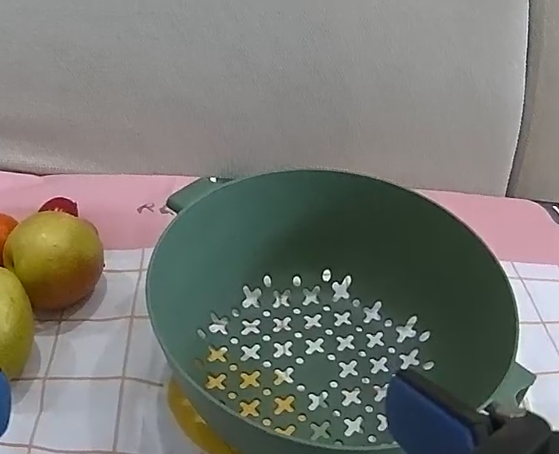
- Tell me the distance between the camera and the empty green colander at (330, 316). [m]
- 0.383 m
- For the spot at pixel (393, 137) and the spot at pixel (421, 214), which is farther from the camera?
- the spot at pixel (393, 137)
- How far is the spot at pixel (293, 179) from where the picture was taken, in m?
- 0.360 m
